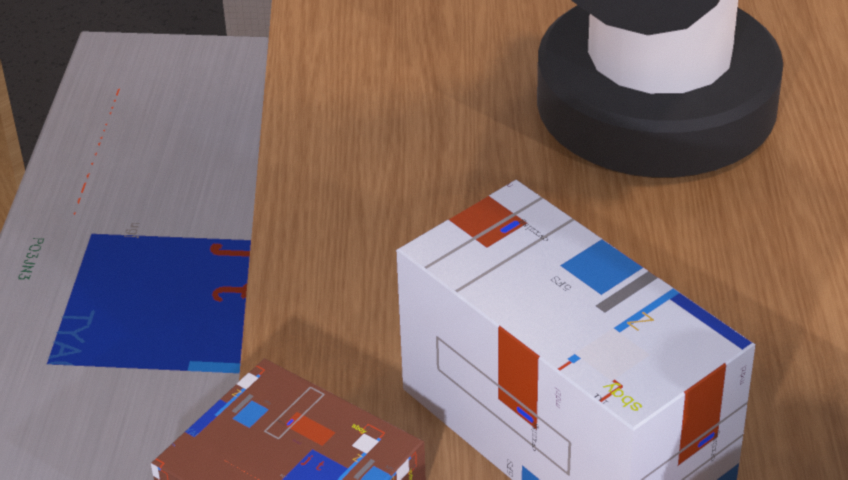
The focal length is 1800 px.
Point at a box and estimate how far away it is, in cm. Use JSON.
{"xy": [566, 350], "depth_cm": 67.3}
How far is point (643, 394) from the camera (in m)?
0.655
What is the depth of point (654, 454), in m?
0.663
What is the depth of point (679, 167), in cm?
86.4
